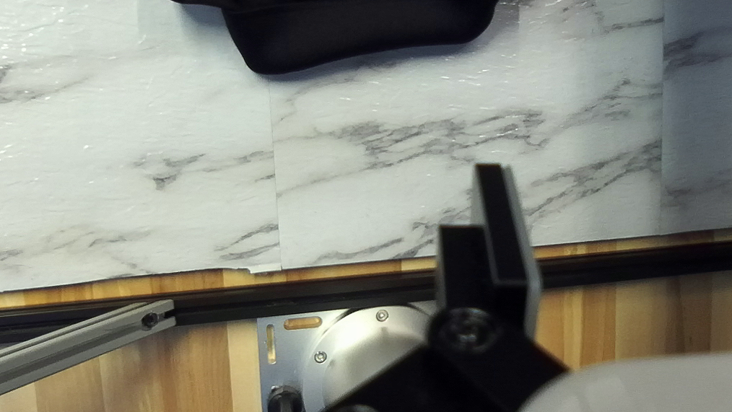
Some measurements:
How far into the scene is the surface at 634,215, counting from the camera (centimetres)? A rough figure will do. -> 60 cm
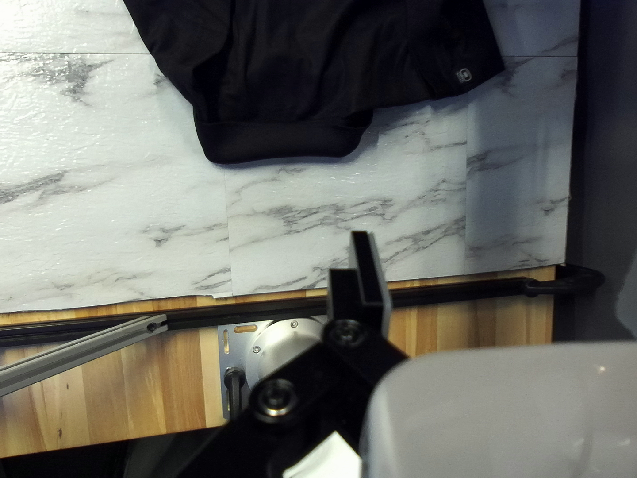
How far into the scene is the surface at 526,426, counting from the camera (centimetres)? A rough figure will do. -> 7 cm
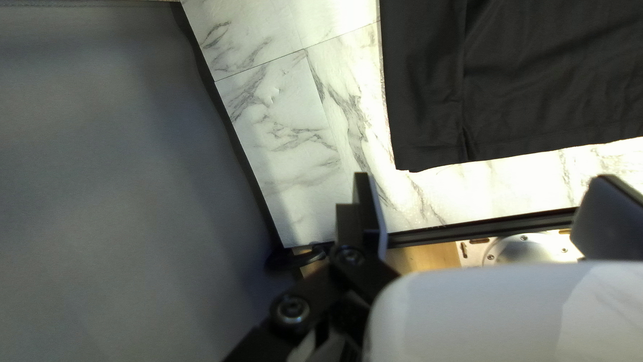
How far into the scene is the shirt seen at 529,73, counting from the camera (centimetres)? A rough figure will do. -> 44 cm
